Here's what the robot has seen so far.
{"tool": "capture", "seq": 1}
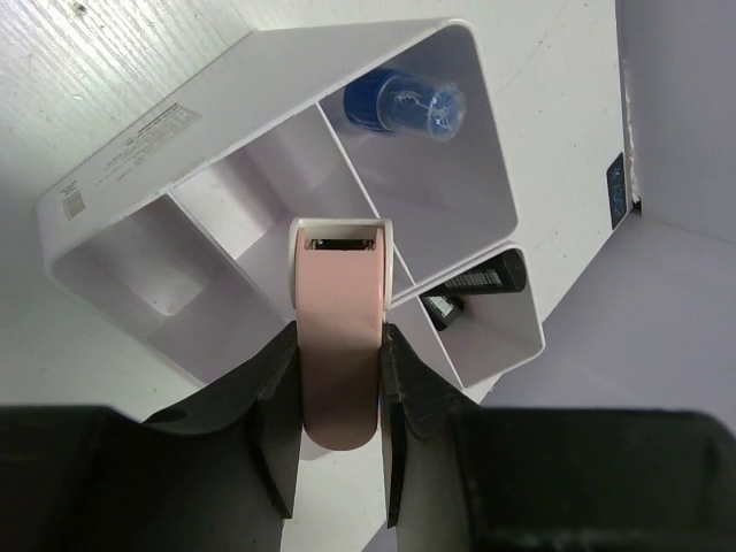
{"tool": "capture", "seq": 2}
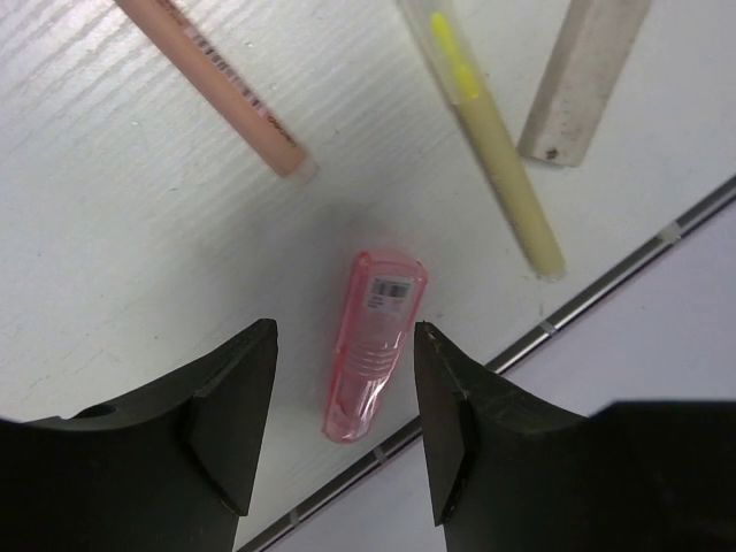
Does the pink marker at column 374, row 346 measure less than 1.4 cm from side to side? no
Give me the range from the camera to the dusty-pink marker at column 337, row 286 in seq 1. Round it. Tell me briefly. Looks like 12 cm.
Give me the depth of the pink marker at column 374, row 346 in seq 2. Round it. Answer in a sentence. It's roughly 17 cm from the lens.
